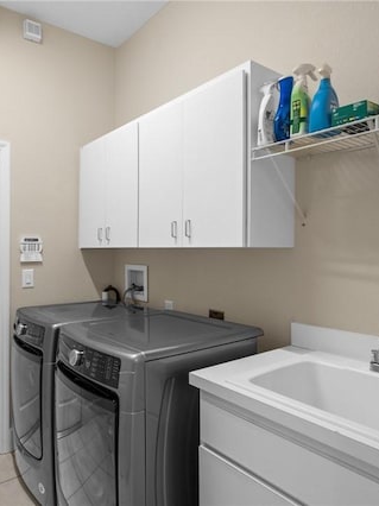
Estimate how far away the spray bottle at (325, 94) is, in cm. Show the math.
Opposite edges: (326, 64), (311, 133)
Physical size ≈ 25.3 cm
Size in the image = √((326 − 311)² + (133 − 64)²) = 71 px
Focal length ≈ 380 px
Distance from the camera = focal length × physical size ÷ size in the image = 380 × 25.3 ÷ 71 = 135.4 cm
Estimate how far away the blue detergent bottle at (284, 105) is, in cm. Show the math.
Opposite edges: (285, 76), (280, 142)
Physical size ≈ 25.7 cm
Size in the image = √((285 − 280)² + (142 − 76)²) = 66 px
Distance from the camera = focal length × physical size ÷ size in the image = 380 × 25.7 ÷ 66 = 148.0 cm
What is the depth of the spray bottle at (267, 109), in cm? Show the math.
Opposite edges: (268, 83), (264, 145)
Physical size ≈ 24.9 cm
Size in the image = √((268 − 264)² + (145 − 83)²) = 62 px
Distance from the camera = focal length × physical size ÷ size in the image = 380 × 24.9 ÷ 62 = 152.6 cm
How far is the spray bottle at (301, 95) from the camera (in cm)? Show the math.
Opposite edges: (305, 63), (299, 135)
Physical size ≈ 27.2 cm
Size in the image = √((305 − 299)² + (135 − 63)²) = 72 px
Distance from the camera = focal length × physical size ÷ size in the image = 380 × 27.2 ÷ 72 = 143.6 cm
